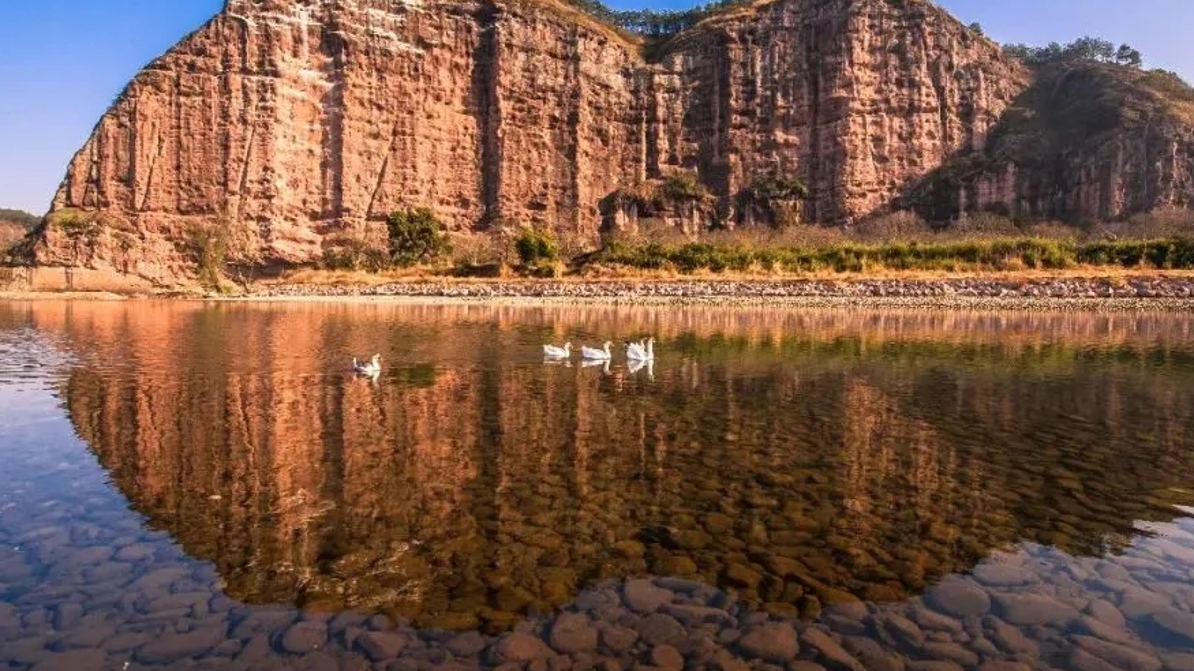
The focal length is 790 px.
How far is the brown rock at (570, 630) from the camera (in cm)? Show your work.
Endpoints: (549, 632), (598, 632)
Physical size ≈ 33.8 cm
Apparent size = 598 − 549 = 49 px
Depth = focal length × physical size / apparent size = 790 × 33.8 / 49 = 544.9 cm
